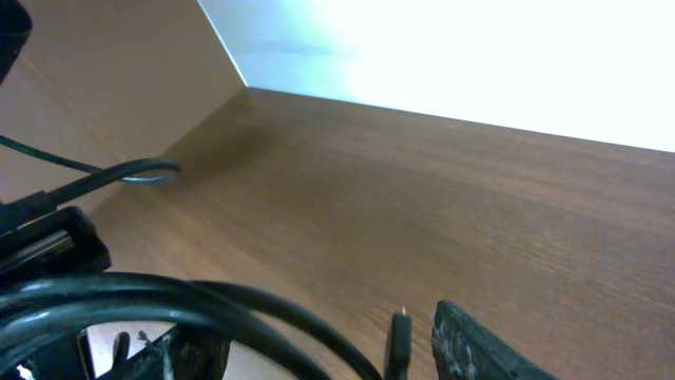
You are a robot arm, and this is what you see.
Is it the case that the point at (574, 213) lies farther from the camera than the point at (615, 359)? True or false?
true
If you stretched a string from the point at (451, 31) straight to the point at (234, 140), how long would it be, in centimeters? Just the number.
56.0
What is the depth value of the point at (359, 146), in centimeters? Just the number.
69.5
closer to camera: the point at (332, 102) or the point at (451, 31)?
point at (451, 31)
